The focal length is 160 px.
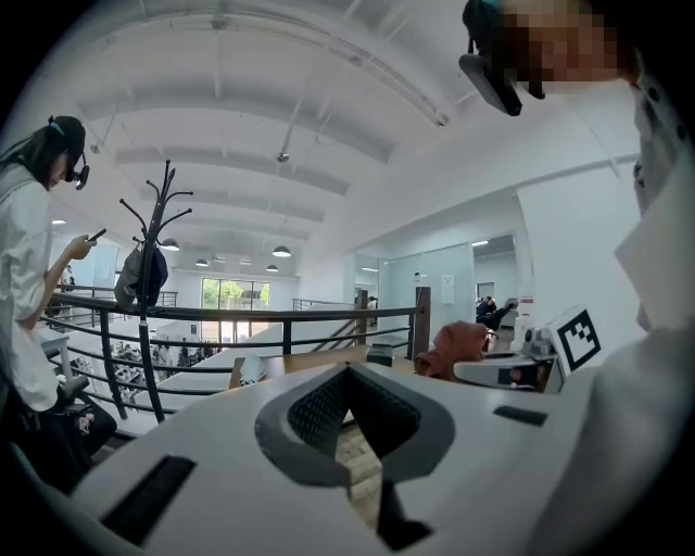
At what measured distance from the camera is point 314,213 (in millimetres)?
4710

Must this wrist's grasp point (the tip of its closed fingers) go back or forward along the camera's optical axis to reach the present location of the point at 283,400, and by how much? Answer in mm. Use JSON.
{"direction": "back", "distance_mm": 49}

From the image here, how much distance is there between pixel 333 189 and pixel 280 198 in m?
1.49

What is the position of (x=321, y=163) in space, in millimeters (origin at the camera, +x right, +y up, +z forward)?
(-507, 2425, 2943)

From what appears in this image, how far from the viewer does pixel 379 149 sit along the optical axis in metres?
2.46

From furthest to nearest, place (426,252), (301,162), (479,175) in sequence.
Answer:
(426,252), (301,162), (479,175)

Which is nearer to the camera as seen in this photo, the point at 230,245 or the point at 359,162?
the point at 359,162

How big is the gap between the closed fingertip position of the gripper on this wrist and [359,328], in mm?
3220

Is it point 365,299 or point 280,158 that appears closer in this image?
point 280,158

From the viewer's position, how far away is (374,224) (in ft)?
9.63

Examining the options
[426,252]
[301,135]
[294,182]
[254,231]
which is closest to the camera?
[301,135]

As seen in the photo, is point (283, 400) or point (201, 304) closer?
point (283, 400)

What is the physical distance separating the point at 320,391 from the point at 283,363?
1003mm

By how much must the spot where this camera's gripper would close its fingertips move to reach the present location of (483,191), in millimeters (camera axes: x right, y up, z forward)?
(1426, 988, 1184)

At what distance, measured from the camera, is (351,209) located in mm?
3585

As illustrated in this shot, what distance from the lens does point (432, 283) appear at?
3828 mm

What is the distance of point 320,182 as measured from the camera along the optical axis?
3.46 meters

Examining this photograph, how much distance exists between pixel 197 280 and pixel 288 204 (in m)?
4.82

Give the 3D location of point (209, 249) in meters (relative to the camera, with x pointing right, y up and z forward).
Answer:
(-5.218, 1.202, 5.107)

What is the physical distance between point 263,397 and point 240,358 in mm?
1107

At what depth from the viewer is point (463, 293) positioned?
3179mm

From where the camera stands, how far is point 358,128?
2.09 meters

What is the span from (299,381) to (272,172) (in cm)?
404.6

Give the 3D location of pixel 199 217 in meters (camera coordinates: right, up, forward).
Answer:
(-4.648, 1.996, 3.958)

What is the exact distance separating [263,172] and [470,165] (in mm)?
3639

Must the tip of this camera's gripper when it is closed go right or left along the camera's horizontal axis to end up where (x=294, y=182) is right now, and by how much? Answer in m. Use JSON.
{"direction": "left", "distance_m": 1.219}

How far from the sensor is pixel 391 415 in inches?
2.54
